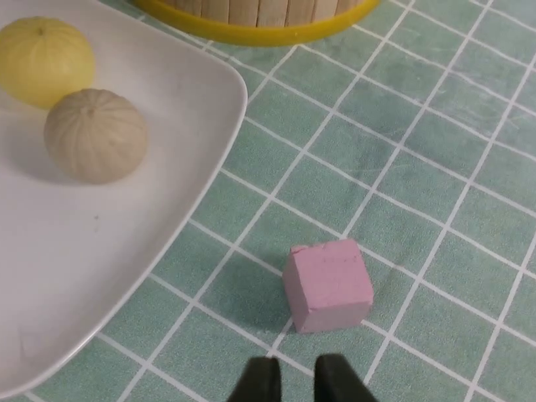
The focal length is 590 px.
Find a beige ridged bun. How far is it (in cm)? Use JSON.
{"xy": [96, 135], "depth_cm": 28.4}
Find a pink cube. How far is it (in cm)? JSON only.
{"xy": [327, 286], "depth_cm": 25.9}
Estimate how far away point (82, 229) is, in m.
0.296
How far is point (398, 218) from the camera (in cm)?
31.8
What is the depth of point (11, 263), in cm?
28.4
